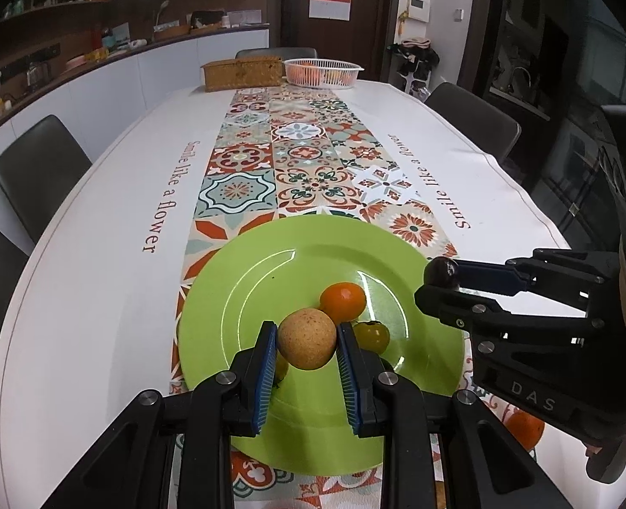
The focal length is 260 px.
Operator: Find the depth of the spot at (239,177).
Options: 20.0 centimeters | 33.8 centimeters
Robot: 33.8 centimeters
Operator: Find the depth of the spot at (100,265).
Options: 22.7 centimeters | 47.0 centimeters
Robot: 22.7 centimeters
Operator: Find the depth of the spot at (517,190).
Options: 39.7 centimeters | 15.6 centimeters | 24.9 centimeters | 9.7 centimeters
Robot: 39.7 centimeters
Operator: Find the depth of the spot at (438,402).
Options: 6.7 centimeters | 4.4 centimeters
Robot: 6.7 centimeters
